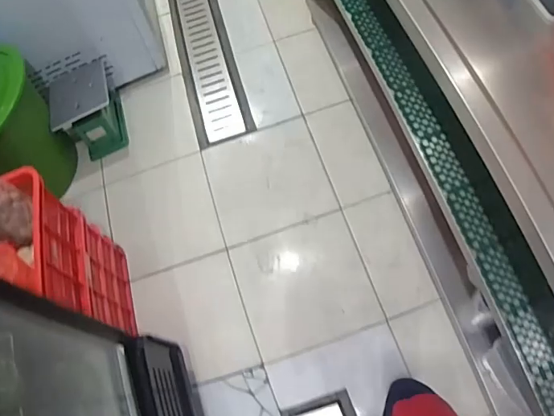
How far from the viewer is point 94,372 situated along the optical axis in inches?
41.76

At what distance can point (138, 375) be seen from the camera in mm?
1165

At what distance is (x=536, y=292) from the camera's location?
3.030 ft

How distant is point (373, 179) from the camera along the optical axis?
160.0 centimetres

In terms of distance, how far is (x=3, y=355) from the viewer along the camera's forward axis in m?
0.790

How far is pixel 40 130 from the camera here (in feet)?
4.980

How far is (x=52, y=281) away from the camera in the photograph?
1124mm

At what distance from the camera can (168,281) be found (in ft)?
5.317

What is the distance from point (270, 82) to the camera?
1.852m
